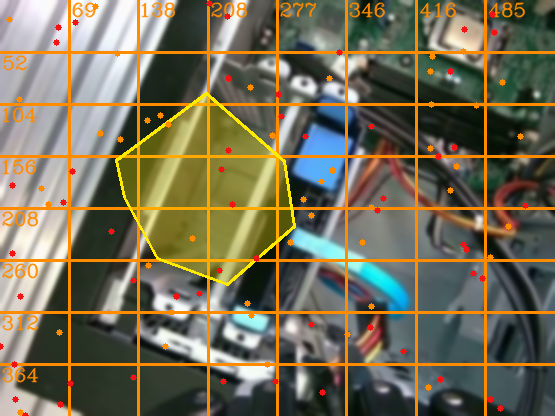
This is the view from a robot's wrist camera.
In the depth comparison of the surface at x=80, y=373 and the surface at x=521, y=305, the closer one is the surface at x=80, y=373.
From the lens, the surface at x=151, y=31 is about 349 millimeters away.
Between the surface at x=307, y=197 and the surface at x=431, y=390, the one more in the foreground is the surface at x=307, y=197.
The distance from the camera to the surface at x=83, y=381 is 172 millimeters.
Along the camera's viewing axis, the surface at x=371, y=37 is 327 millimeters out.
